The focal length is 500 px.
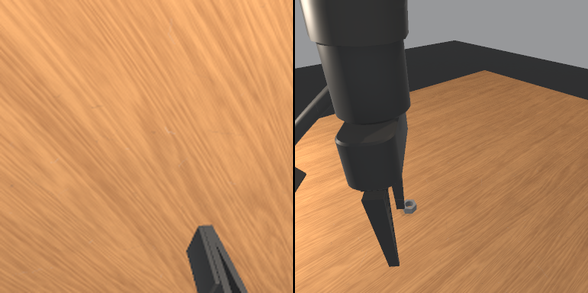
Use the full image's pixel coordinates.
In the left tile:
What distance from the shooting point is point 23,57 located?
220mm

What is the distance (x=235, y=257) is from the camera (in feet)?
1.268

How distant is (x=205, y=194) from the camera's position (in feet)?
1.050

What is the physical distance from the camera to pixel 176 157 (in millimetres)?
290

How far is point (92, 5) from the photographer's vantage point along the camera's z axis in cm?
20.9

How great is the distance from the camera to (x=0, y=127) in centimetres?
24.8

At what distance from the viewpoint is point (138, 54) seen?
0.233 m
